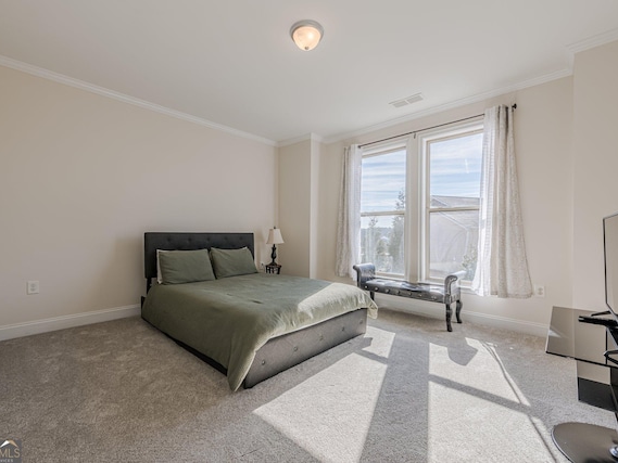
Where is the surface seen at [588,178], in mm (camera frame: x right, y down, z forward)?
(2399, -458, 2599)

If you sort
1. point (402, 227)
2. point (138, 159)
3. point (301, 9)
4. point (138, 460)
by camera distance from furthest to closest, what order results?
point (402, 227) > point (138, 159) > point (301, 9) > point (138, 460)

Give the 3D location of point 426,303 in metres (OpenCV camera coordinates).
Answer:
(1.56, 0.96, 3.96)

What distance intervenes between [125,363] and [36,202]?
1964 millimetres

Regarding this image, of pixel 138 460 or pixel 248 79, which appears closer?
pixel 138 460

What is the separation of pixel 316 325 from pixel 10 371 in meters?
2.39

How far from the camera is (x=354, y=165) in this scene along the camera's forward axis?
15.1ft

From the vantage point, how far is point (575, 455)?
1495 millimetres

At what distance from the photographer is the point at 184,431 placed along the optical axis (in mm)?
1597

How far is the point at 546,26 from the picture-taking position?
2373 mm

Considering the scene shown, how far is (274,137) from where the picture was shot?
5057 mm

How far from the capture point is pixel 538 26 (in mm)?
2366

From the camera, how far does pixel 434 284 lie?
12.8ft

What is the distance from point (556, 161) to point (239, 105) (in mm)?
3601

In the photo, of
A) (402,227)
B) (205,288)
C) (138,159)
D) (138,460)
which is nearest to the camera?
(138,460)

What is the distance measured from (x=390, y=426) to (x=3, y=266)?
3646mm

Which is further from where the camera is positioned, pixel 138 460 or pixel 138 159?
pixel 138 159

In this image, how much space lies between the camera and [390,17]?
7.32 feet

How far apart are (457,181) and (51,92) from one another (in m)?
4.75

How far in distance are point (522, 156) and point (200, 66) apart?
3.52 m

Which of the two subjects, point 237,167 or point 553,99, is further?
point 237,167

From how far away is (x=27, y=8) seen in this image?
2.07m

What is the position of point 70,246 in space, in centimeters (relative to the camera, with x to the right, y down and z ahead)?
(-260, 17, 309)
